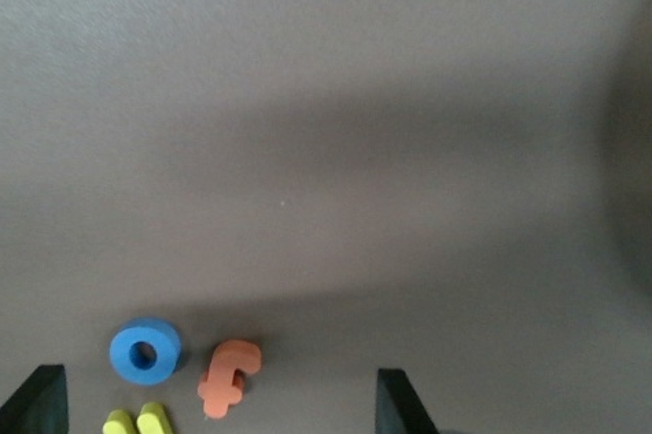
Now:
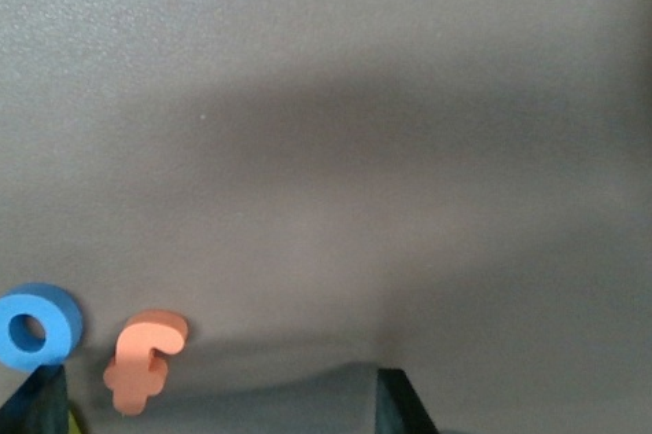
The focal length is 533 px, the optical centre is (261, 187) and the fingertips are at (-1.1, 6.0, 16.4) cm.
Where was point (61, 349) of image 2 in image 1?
[168, 367]
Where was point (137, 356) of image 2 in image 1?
[224, 374]
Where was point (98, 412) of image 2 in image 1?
[187, 414]
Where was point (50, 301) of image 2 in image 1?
[158, 331]
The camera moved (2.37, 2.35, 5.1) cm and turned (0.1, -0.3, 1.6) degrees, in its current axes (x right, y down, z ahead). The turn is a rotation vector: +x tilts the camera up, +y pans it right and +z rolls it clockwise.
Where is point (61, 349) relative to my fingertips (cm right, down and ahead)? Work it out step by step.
Match in image 1: (168, 367)
Lens distortion: small
With the camera's turn undone = (168, 367) rotated by (-0.1, 0.3, -1.6) degrees = (176, 370)
Disparity in x = 176 - 61 = 115 px
Pixels from centre = 176 - 261 = -85 px
Depth = (focal length × move right - pixels from centre × move ahead) / disparity = (533 × 2.37 - (-85) × 5.1) / 115 = (1263.21 - (-433.5)) / 115 = 1696.71 / 115 = 14.8 cm
Right of the camera = (x - centre x) × depth / focal length = (61 - 261) × 14.8 / 533 = -5.6 cm
Down from the camera = (y - centre y) × depth / focal length = (349 - 187) × 14.8 / 533 = 4.5 cm
From the fingertips = (right, down, depth) - fingertips = (-5.6, 4.5, 14.8) - (-1.1, 6.0, 16.4) = (-4.5, -1.5, -1.6) cm
Would the fingertips close on that exact spot? maybe
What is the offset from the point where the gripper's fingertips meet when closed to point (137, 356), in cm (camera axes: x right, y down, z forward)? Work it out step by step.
Match in image 1: (224, 374)
Lens distortion: small
With the camera's turn undone = (224, 374) rotated by (-0.1, 0.3, -1.6) degrees = (232, 376)
Disparity in x = 232 - 137 = 95 px
Pixels from centre = 232 - 261 = -29 px
Depth = (focal length × move right - pixels from centre × move ahead) / disparity = (533 × 2.37 - (-29) × 5.1) / 95 = (1263.21 - (-147.9)) / 95 = 1411.11 / 95 = 14.9 cm
Right of the camera = (x - centre x) × depth / focal length = (137 - 261) × 14.9 / 533 = -3.5 cm
Down from the camera = (y - centre y) × depth / focal length = (356 - 187) × 14.9 / 533 = 4.7 cm
From the fingertips = (right, down, depth) - fingertips = (-3.5, 4.7, 14.9) - (-1.1, 6.0, 16.4) = (-2.4, -1.3, -1.5) cm
Would the fingertips close on that exact spot? maybe
